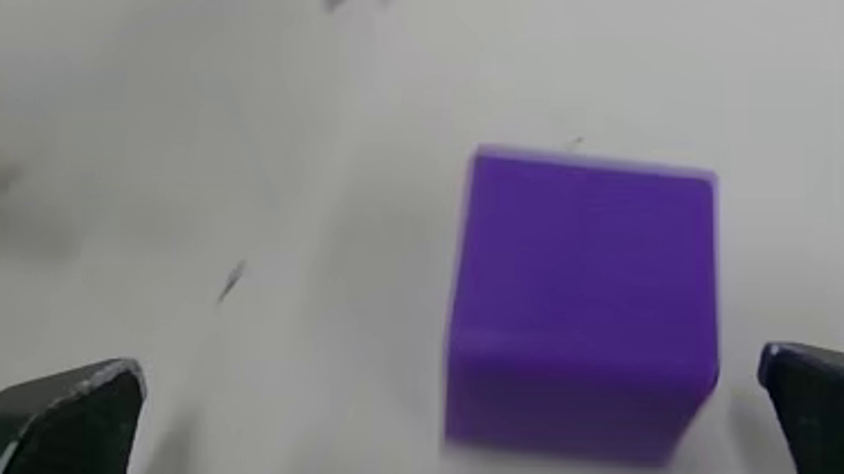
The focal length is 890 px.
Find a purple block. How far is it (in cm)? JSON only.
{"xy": [583, 303], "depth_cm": 9.3}
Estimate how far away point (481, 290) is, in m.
0.095
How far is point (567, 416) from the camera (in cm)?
10.0
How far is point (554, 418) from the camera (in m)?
0.101
